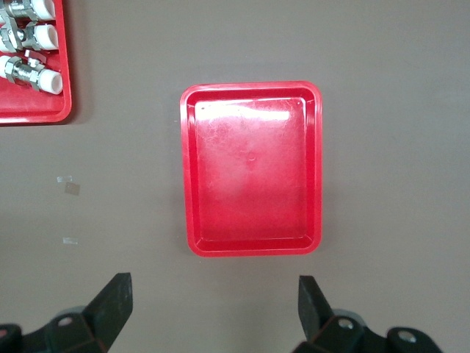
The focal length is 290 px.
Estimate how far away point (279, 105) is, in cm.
54.9
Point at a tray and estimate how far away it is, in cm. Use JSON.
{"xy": [251, 168], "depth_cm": 56.7}
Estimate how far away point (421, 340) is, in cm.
9.3
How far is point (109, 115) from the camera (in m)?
0.559
